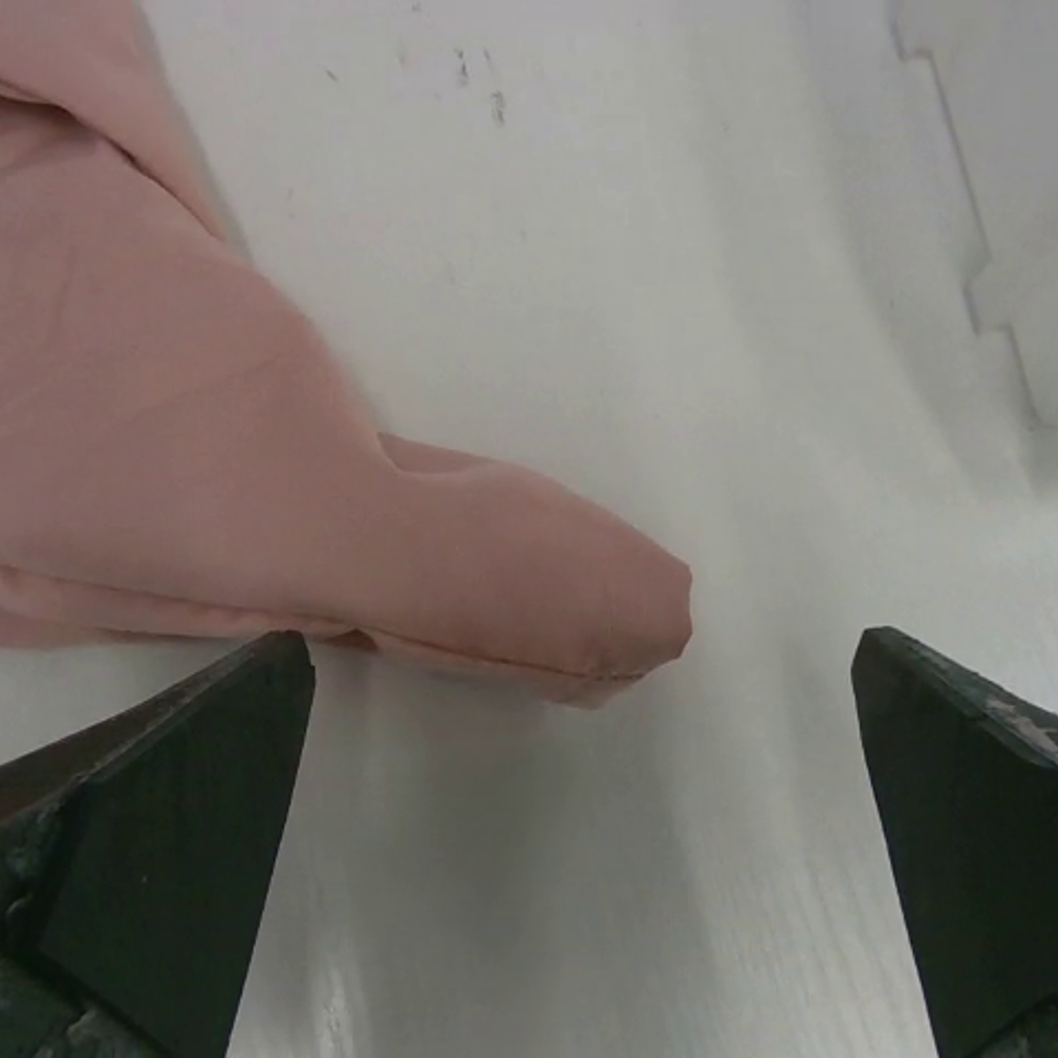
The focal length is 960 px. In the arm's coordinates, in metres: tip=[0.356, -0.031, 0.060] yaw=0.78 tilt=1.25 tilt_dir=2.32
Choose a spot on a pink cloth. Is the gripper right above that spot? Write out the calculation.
Pink cloth: pixel (12, 435)
Going straight down, the gripper lands at: (576, 667)
Gap right in the picture ≈ -0.096 m
Gap up in the picture ≈ 0.038 m
Picture right, in the arm's axes = (cos(yaw), sin(yaw)) = (cos(0.78), sin(0.78)) = (0.711, 0.703)
Picture up, in the arm's axes = (-sin(yaw), cos(yaw)) = (-0.703, 0.711)
Move = gap right · picture right + gap up · picture up = -0.096 · (0.711, 0.703) + 0.038 · (-0.703, 0.711) = (-0.095, -0.040) m
New position = tip + move = (0.356, -0.031) + (-0.095, -0.040) = (0.261, -0.071) m
Distance to move = √((-0.095)² + (-0.040)²) = 0.103 m
Lined up (within 0.02 m)? 0.103 ≥ 0.02, so no
